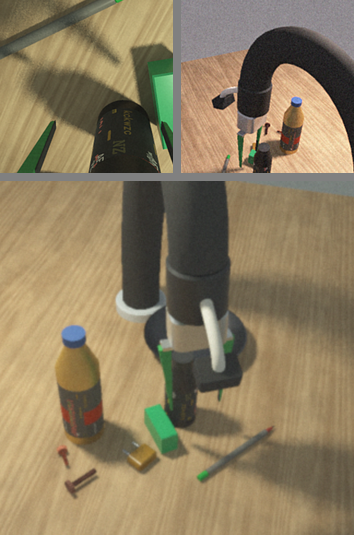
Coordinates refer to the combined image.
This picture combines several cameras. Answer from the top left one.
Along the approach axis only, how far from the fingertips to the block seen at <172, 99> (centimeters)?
Approximately 3 centimeters.
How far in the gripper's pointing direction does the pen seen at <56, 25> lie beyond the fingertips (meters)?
Approximately 0.06 meters.
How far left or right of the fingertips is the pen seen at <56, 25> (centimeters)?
4 centimeters to the left.
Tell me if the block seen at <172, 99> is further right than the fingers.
Yes.
